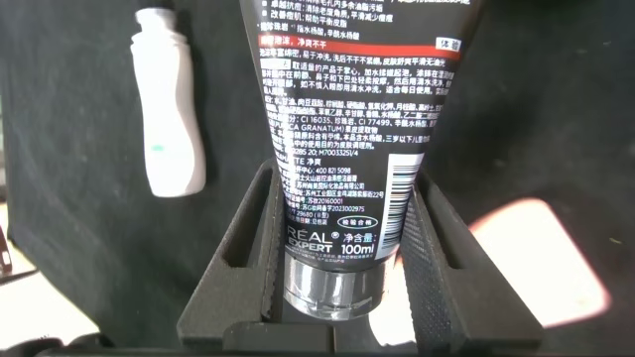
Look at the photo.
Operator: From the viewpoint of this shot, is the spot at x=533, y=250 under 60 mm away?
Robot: no
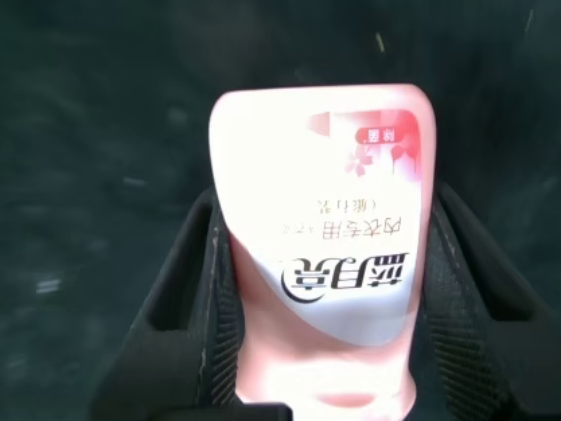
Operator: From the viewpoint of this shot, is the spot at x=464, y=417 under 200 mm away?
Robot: yes
